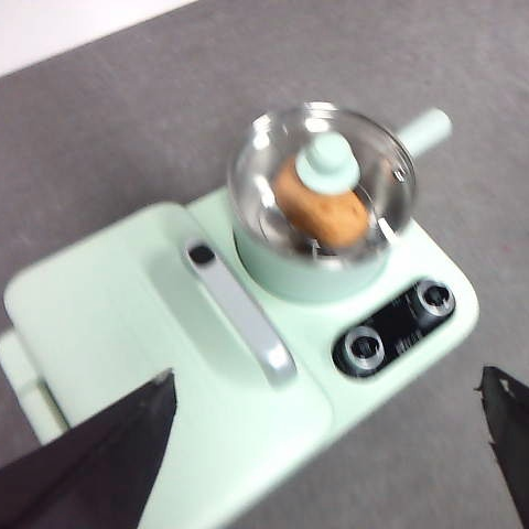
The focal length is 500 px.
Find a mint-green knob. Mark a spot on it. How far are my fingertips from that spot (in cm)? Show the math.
Where the fingertips would meet: pixel (334, 385), depth: about 12.3 cm
Mint-green knob: pixel (327, 165), depth: about 37.4 cm
Ahead = object depth - fingertip depth = 37.4 - 12.3 = 25.1 cm
Right of the fingertips: about -0.3 cm
Down from the fingertips: about -10.4 cm
Total distance = sqrt(ahead^2 + right^2 + down^2) = sqrt(25.1^2 + (-0.3)^2 + (-10.4)^2) = 27.2 cm
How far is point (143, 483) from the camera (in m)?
0.105
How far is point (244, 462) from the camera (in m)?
0.364
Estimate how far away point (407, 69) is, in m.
0.678
